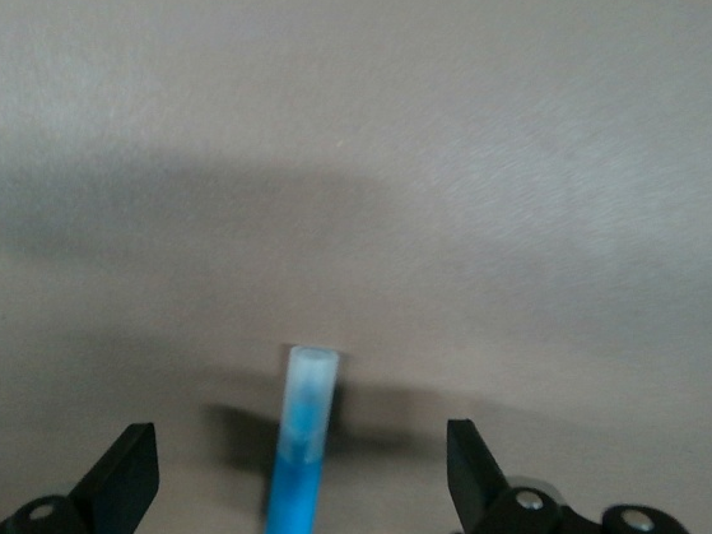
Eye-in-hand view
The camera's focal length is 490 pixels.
three-part TCP move to the blue marker at (313,366): Right by 0.4cm, up by 2.3cm and back by 0.2cm.
